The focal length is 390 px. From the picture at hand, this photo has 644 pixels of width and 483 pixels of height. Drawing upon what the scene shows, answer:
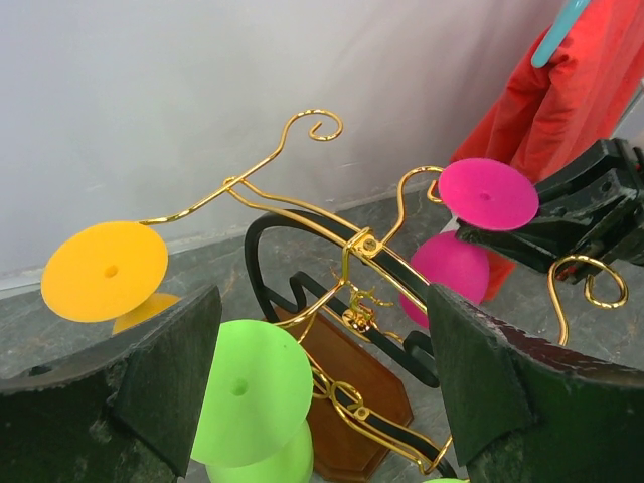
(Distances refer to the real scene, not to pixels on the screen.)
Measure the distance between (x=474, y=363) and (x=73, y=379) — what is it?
0.087m

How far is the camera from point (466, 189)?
30.1 centimetres

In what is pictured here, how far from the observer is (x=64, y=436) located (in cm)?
6.0

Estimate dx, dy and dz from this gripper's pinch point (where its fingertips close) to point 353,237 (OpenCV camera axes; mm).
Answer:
(18, -21, 91)

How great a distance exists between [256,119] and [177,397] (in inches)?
16.18

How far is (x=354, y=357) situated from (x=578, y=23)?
0.390 metres

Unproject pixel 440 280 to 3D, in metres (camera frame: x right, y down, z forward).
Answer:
(0.101, 0.036, 0.354)

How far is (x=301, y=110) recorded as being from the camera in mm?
478

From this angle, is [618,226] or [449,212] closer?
[618,226]

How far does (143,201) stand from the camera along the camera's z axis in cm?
50.4

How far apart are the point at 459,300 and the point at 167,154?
42.9 centimetres

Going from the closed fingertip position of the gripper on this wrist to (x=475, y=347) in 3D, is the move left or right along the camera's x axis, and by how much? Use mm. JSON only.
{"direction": "right", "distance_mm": 39}

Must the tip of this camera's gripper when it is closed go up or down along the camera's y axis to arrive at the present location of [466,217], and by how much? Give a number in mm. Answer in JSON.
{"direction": "up", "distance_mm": 36}

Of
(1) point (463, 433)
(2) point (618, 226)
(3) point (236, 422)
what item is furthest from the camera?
(2) point (618, 226)

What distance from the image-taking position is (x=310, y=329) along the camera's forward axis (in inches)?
19.75

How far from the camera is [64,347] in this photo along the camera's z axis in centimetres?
48.3

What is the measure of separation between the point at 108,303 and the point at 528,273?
0.562 m

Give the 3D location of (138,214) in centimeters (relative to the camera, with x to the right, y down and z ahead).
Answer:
(-25.1, -3.4, 51.8)

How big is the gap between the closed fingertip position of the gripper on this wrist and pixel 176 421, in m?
0.066

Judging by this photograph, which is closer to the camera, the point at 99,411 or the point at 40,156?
the point at 99,411

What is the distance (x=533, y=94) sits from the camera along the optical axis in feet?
1.070

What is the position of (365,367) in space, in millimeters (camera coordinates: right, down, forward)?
(45, 153, 473)

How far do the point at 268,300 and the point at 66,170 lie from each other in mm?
272

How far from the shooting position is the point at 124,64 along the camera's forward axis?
0.373 m

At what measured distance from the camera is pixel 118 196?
19.14 inches

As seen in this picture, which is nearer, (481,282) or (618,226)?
(618,226)

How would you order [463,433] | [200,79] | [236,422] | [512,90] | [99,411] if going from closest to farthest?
[99,411]
[463,433]
[236,422]
[512,90]
[200,79]
